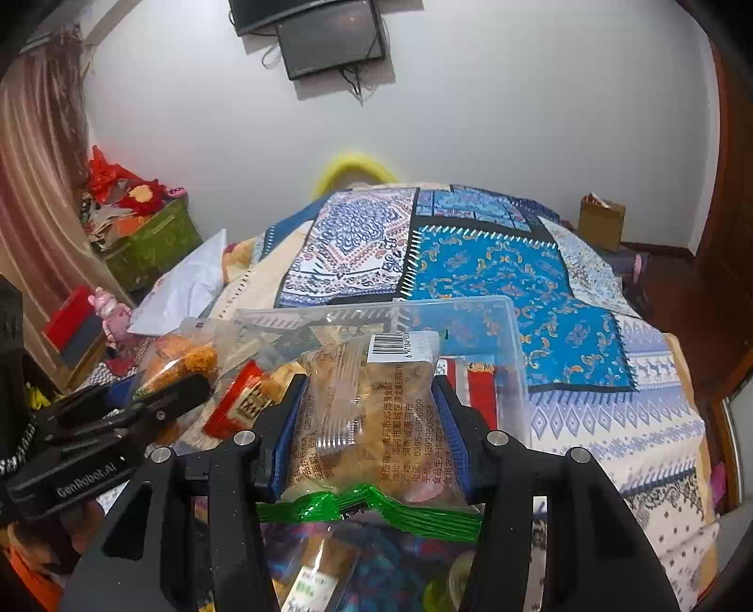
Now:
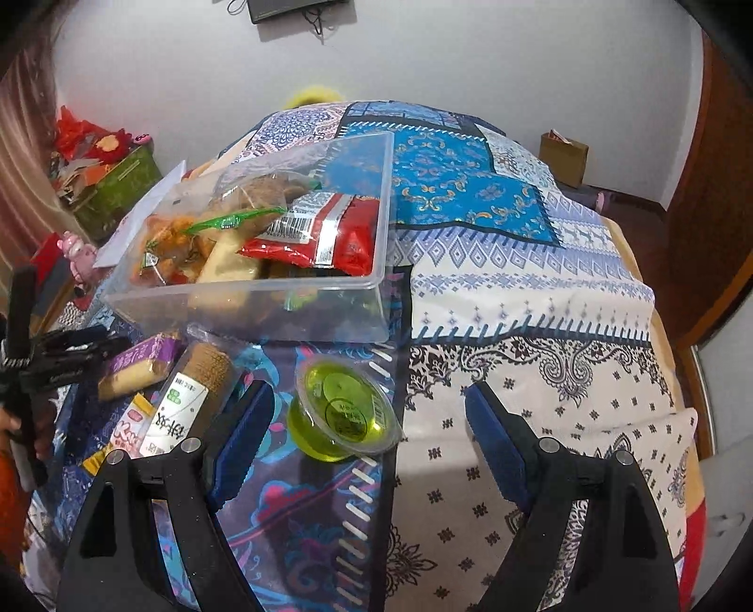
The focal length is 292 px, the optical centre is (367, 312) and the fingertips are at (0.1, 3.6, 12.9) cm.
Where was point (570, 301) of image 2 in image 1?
[643, 464]
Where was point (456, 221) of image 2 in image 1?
[555, 382]
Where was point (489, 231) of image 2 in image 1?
[581, 390]
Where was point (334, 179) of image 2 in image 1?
[424, 317]
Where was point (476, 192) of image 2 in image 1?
[566, 336]
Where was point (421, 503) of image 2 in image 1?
out of view
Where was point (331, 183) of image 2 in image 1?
[422, 323]
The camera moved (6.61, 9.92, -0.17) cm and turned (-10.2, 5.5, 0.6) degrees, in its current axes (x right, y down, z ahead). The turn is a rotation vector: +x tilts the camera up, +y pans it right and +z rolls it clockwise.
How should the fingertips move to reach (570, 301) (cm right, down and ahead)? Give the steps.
In image 1: (643, 464)
Lens distortion: too large to triangulate
Depth by eye ≈ 16.5 cm
Right of the camera ≈ 13.9 cm
Down from the camera ≈ -0.7 cm
Offset = (right, down, depth) - fingertips = (13.9, -0.7, 16.5) - (0.1, 3.6, 12.9) = (13.8, -4.3, 3.6) cm
Would the fingertips close on that exact spot? no
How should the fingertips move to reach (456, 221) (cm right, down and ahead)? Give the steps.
In image 1: (555, 382)
Lens distortion: too large to triangulate
Depth by eye ≈ 23.7 cm
Right of the camera ≈ 7.7 cm
Down from the camera ≈ -7.9 cm
Offset = (right, down, depth) - fingertips = (7.7, -7.9, 23.7) - (0.1, 3.6, 12.9) = (7.6, -11.5, 10.8) cm
Would the fingertips close on that exact spot? no
